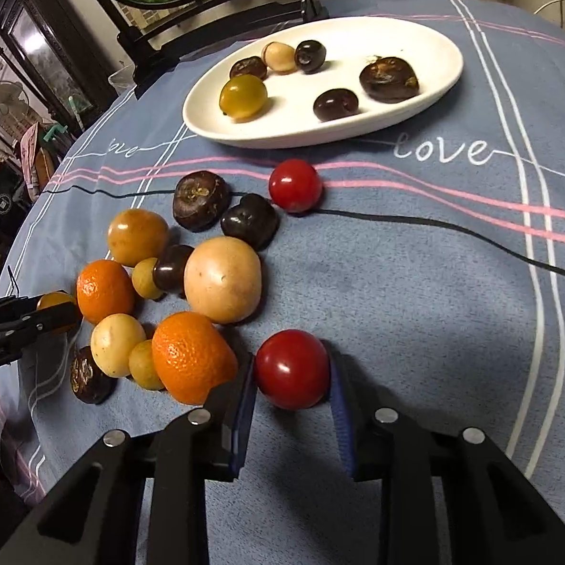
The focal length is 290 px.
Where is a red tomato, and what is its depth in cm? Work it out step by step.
Location: (291, 361)
Edges: (289, 329), (294, 410)
Span in the image = √((294 − 289)² + (410 − 329)²) = 81 px
Physical span ≈ 3.2 cm
Distance = focal length × physical span / span in the image = 290 × 3.2 / 81 = 11.5 cm
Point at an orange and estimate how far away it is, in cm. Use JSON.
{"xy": [193, 359], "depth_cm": 11.5}
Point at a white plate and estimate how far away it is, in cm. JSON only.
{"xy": [351, 41], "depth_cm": 23.8}
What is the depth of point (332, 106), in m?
0.166
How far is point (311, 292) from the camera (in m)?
0.145
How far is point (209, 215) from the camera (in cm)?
18.2
